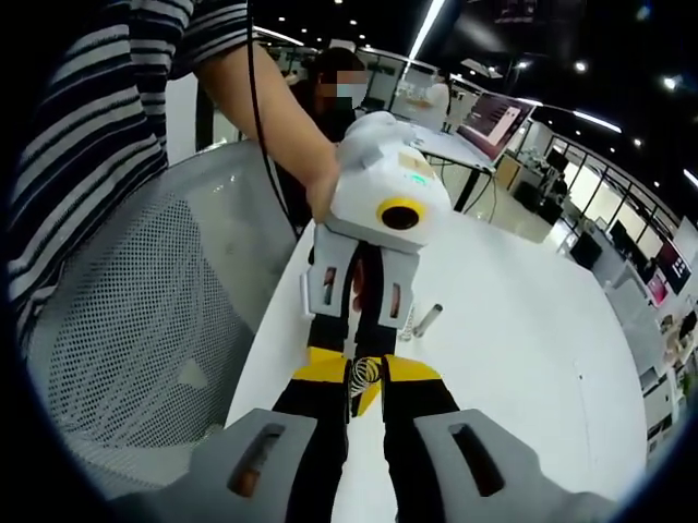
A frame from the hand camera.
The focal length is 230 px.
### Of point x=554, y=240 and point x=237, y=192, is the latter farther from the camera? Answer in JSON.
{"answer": false}

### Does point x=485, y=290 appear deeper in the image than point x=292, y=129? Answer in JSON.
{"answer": true}

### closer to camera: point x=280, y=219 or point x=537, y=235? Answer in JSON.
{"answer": "point x=280, y=219"}

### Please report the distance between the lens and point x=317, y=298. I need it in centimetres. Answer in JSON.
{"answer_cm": 14.6}

